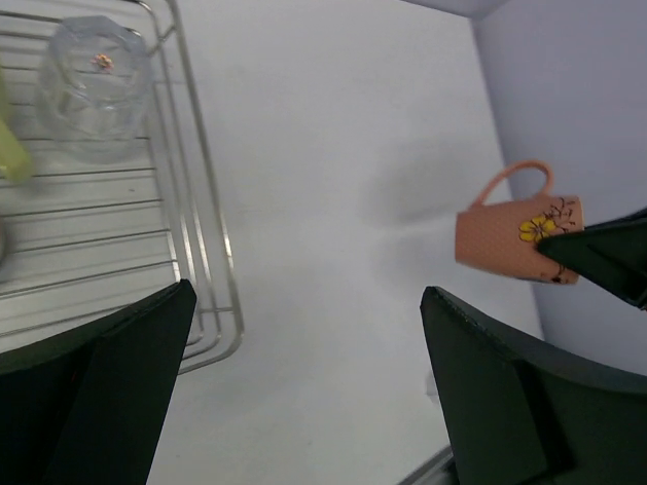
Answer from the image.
what depth is the spot at pixel (578, 474) at
Give it in centimeters. No need to be exact. Leave out the unit.

6

Estimate the camera's range to the spot at pixel (416, 436). Give it in centimeters. No need to be exact. Leave out the unit.

56

How far does the spot at pixel (231, 132) lie from the point of view of this shot (centimeters)? No need to be exact. Leave out the unit.

46

